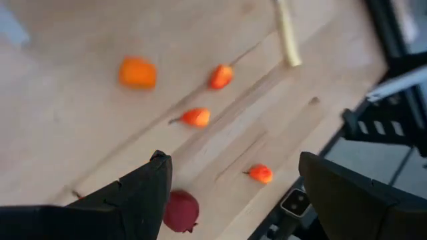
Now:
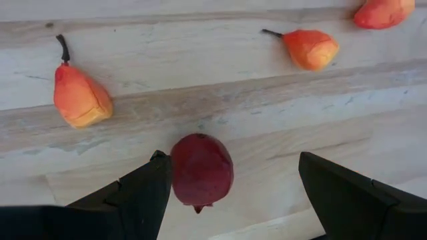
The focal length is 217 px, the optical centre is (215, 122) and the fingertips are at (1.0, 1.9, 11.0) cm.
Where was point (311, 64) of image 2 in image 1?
[200, 125]
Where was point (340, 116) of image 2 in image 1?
[240, 132]
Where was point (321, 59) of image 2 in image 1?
[203, 120]
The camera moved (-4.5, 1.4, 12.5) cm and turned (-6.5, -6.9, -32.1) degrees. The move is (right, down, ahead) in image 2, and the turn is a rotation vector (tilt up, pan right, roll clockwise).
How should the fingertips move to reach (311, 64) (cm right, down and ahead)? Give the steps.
In image 1: (200, 125)
Lens distortion: small
With the camera's turn undone = (200, 125) rotated by (6.5, 6.9, 32.1) degrees = (232, 100)
Parallax in x = 232 - 311 = -79 px
Pixels from centre = 232 - 215 = 17 px
Depth = (focal length * move right - pixels from centre * move ahead) / parallax = (217 * (-4.5) - 17 * 12.5) / (-79) = (-976.5 - 212.5) / (-79) = -1189 / (-79) = 15.1 cm
Right of the camera = (x - centre x) * depth / focal length = (311 - 215) * 15.1 / 217 = 6.7 cm
Down from the camera = (y - centre y) * depth / focal length = (64 - 122) * 15.1 / 217 = -4.0 cm
From the fingertips = (right, down, depth) - fingertips = (6.7, -4.0, 15.1) - (1.0, 1.9, 11.0) = (5.7, -5.9, 4.1) cm
Would the fingertips close on that exact spot? no
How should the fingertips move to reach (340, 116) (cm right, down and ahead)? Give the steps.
In image 1: (240, 132)
Lens distortion: small
With the camera's turn undone = (240, 132) rotated by (6.5, 6.9, 32.1) degrees = (263, 128)
Parallax in x = 263 - 340 = -77 px
Pixels from centre = 263 - 215 = 48 px
Depth = (focal length * move right - pixels from centre * move ahead) / parallax = (217 * (-4.5) - 48 * 12.5) / (-77) = (-976.5 - 600) / (-77) = -1576.5 / (-77) = 20.5 cm
Right of the camera ~ 12.0 cm
Down from the camera ~ -0.6 cm
From the fingertips = (right, down, depth) - fingertips = (12.0, -0.6, 20.5) - (1.0, 1.9, 11.0) = (11.0, -2.5, 9.5) cm
Would the fingertips close on that exact spot? no
